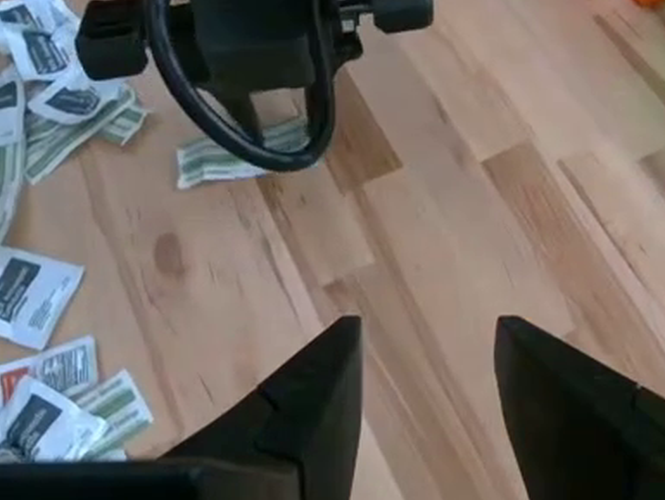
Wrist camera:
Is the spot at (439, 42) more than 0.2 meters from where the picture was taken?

yes

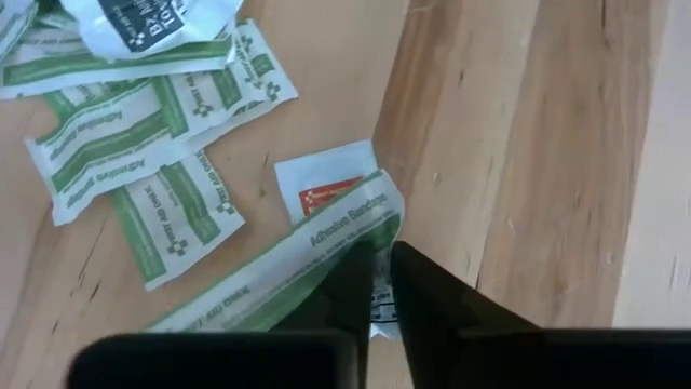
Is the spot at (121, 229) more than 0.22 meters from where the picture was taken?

no

